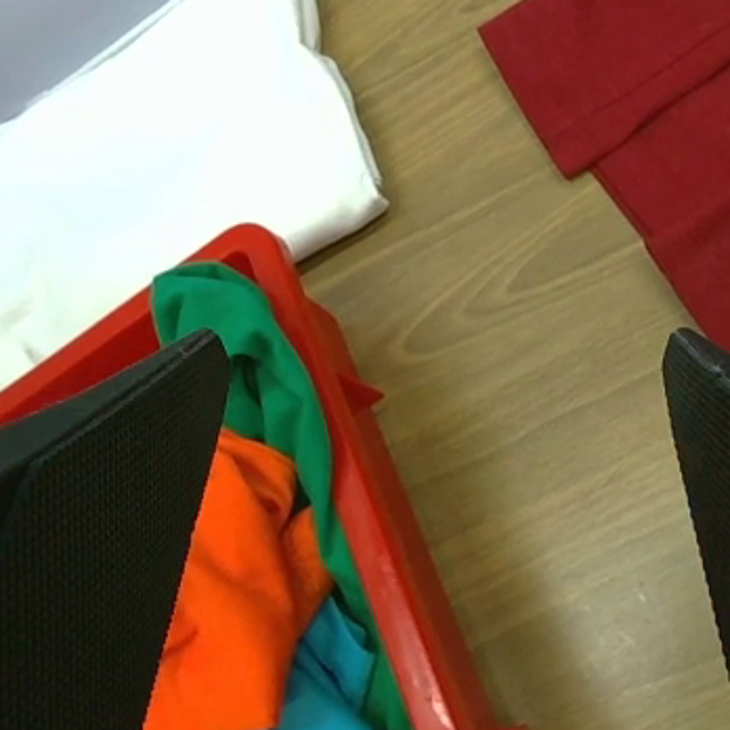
Which side of the fingers is the red plastic bin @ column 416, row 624 on, and how far over in millimeters?
Answer:
Left by 12 millimetres
Where along the depth axis is the red plastic bin, counting from the camera?
A: 448 millimetres
B: 146 millimetres
C: 256 millimetres
D: 83 millimetres
Answer:
C: 256 millimetres
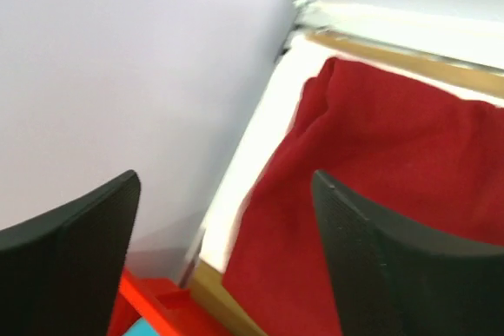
Which side of the fingers is the red plastic bin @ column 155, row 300 on, and how far over?
A: right by 65 millimetres
B: left by 65 millimetres
Answer:
B: left by 65 millimetres
Where along the depth axis is the red plastic bin, counting from the camera?
A: 526 millimetres
B: 164 millimetres
C: 293 millimetres
Answer:
C: 293 millimetres
